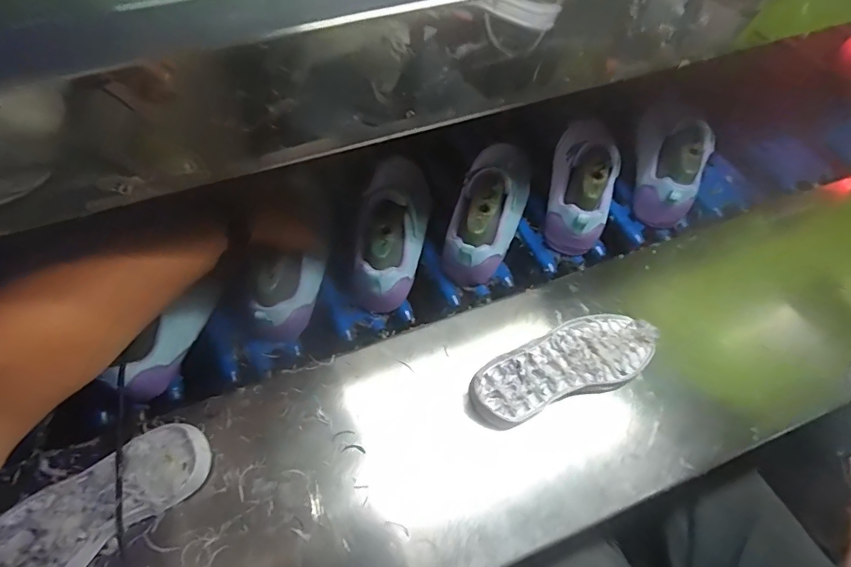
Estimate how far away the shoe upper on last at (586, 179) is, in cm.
59.9
